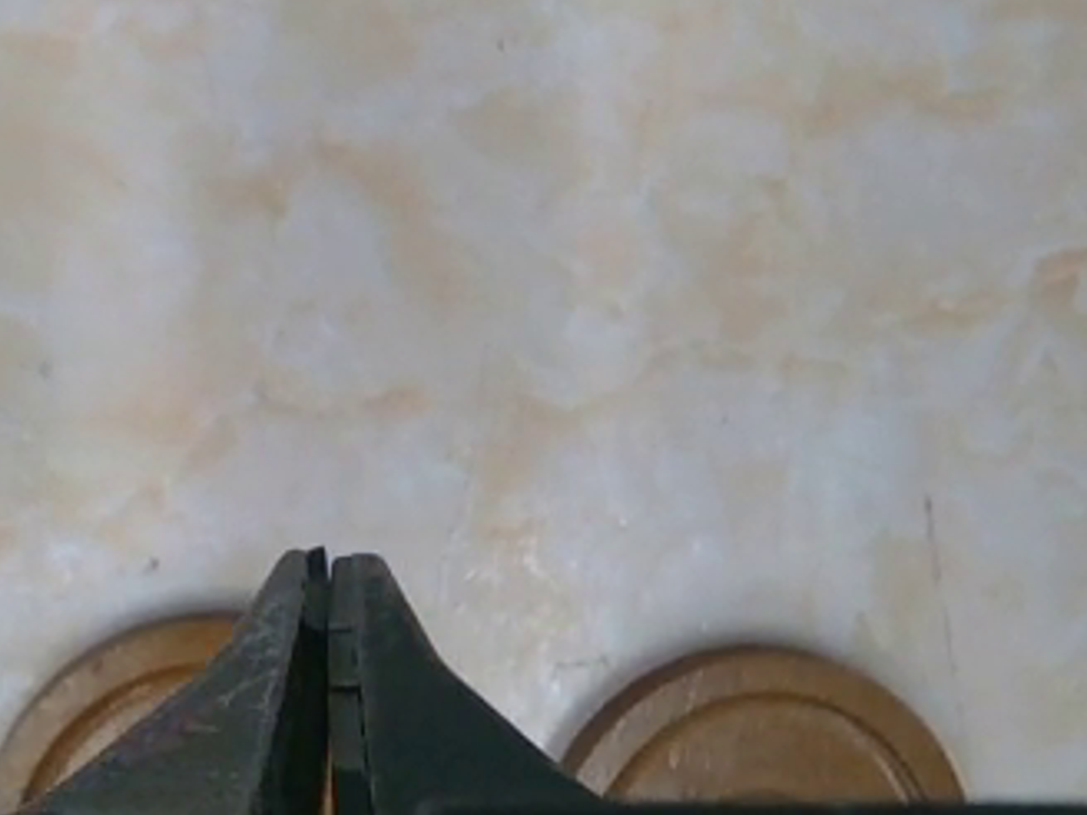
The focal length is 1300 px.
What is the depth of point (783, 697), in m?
0.310
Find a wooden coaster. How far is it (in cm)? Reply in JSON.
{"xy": [743, 723], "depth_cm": 30.8}
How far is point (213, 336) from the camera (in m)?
0.301
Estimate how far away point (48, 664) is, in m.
0.297
